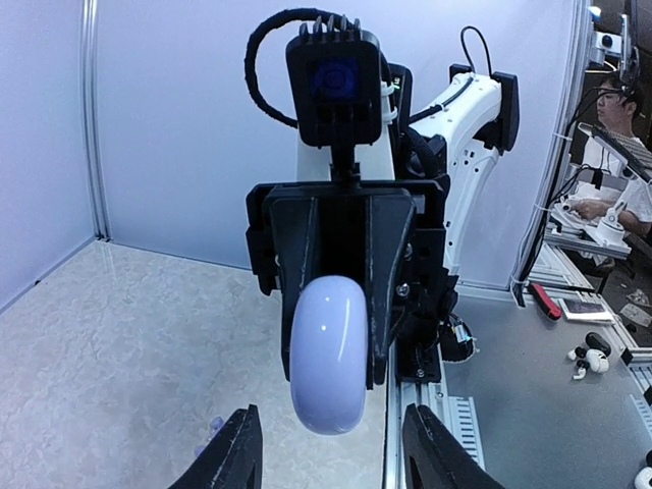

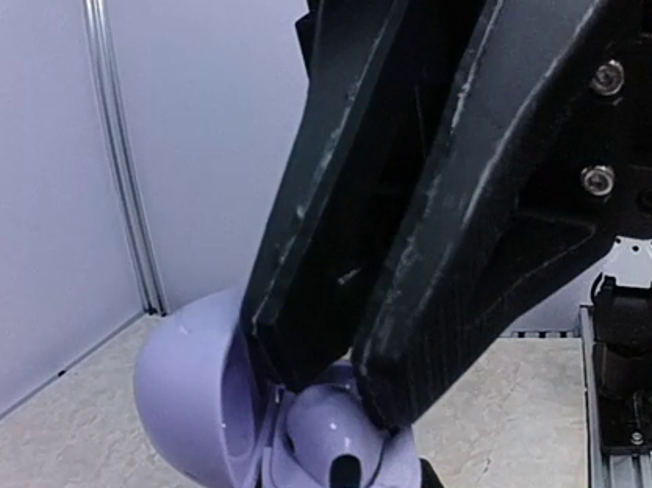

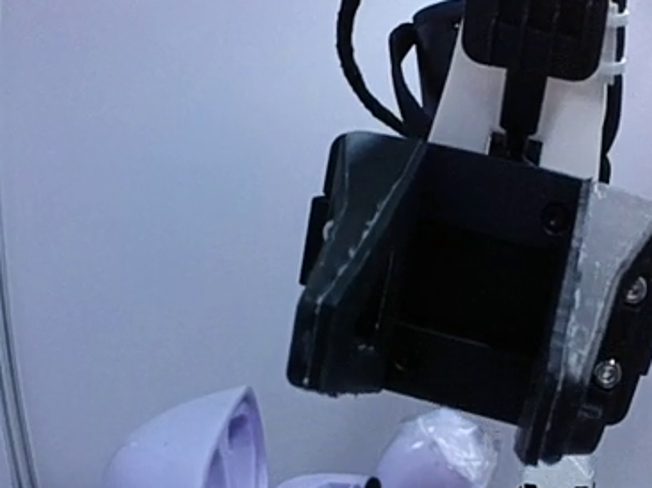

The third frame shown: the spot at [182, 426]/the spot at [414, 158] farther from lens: the spot at [414, 158]
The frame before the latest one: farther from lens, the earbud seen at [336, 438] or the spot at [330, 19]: the spot at [330, 19]
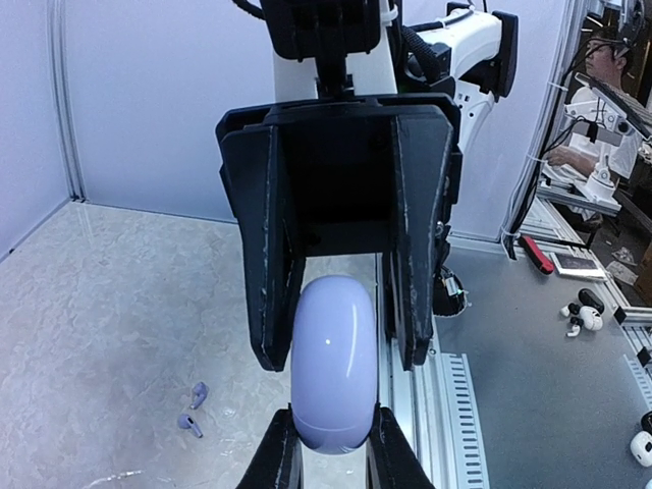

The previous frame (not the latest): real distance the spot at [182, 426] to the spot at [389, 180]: 93 millimeters
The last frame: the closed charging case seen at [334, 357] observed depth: 76 millimeters
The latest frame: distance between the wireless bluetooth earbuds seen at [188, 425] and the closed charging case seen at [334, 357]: 351 millimeters
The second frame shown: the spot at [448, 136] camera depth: 68 millimeters
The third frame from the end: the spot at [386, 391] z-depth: 63 millimeters
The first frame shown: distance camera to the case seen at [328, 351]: 97 millimeters
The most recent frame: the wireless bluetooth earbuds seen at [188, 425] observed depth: 341 millimeters
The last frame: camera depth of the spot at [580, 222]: 1274 millimeters
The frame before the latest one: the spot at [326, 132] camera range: 781 millimeters
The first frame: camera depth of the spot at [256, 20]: 578 millimeters
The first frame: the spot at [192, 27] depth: 592 millimeters
